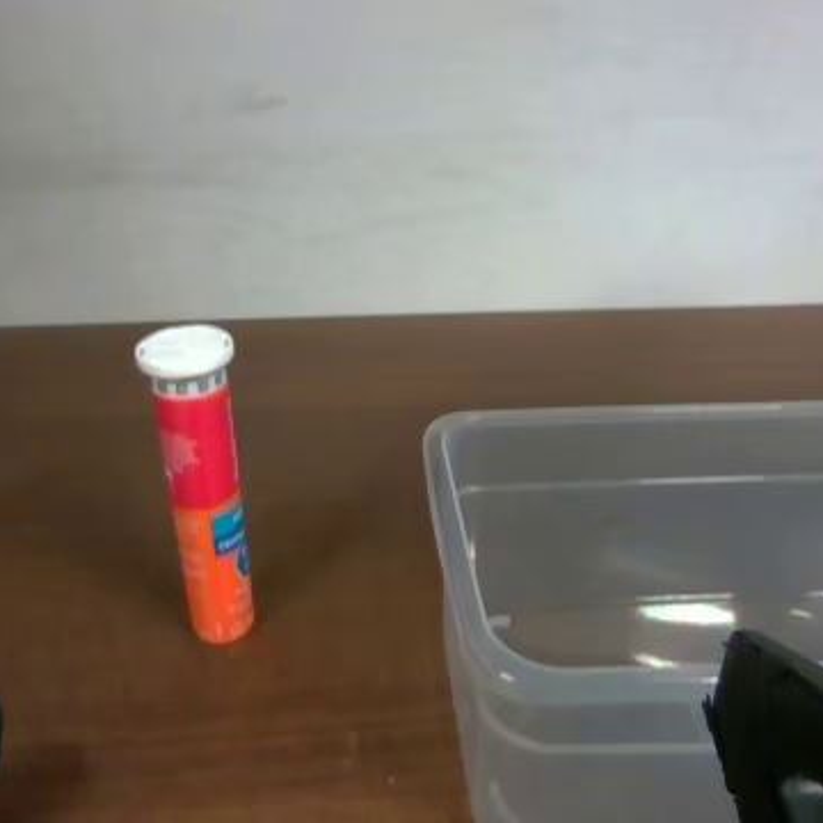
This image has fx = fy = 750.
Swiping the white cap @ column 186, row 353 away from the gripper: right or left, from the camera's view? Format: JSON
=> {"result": "left"}
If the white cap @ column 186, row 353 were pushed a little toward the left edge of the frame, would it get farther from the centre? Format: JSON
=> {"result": "yes"}
